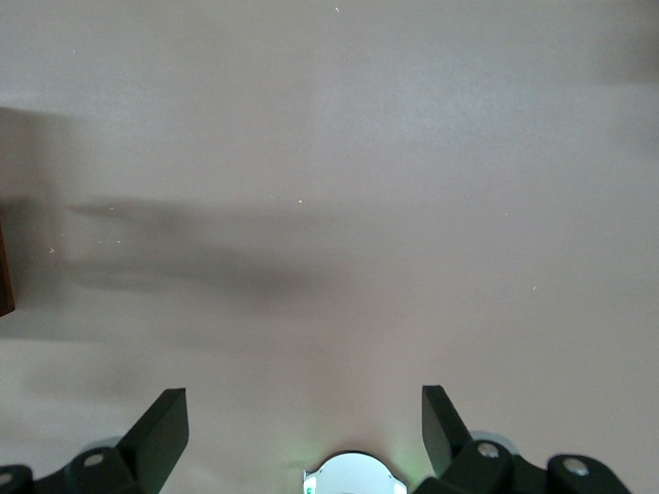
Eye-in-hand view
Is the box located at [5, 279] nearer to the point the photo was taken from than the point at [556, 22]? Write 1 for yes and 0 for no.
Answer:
0
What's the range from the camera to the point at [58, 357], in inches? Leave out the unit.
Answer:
28.5
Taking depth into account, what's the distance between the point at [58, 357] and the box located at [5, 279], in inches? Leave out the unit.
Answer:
6.5
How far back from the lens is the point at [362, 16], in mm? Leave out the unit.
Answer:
553
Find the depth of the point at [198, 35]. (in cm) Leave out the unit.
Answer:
57.5
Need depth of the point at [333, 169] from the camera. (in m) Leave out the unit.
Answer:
0.606
